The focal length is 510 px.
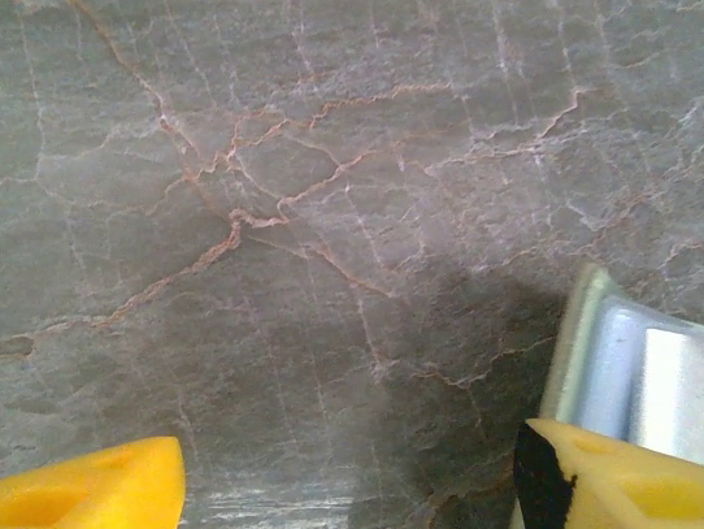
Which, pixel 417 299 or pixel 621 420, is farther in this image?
pixel 417 299

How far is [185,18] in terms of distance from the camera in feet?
0.40

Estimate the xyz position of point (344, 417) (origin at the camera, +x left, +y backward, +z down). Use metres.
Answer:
(0.002, -0.135, 0.040)

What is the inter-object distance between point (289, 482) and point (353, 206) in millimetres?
74

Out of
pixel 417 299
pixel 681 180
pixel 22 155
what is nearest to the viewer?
pixel 22 155

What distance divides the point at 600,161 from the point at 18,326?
16.3 centimetres

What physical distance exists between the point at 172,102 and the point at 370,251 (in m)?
0.06

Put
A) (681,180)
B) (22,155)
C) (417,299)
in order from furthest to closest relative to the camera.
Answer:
(681,180) > (417,299) > (22,155)

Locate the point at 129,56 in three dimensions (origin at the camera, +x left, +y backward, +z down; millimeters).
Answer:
(53, -119, -49)

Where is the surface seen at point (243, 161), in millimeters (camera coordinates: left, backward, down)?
(27, -126, -26)

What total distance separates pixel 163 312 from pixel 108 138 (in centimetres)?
4.3

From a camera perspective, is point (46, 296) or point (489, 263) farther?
point (489, 263)

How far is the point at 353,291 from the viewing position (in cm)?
13.5

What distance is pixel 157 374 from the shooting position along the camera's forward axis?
122mm

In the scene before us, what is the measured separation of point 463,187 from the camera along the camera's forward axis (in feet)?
0.47

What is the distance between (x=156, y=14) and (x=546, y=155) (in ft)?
0.36

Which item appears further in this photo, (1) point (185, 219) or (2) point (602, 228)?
(2) point (602, 228)

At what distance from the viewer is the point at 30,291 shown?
114 millimetres

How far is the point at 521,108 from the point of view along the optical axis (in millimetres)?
147

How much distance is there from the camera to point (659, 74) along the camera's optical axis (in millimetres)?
160

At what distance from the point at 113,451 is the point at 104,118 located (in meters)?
0.08

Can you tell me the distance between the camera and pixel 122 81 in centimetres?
11.8

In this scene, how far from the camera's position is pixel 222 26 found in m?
0.12
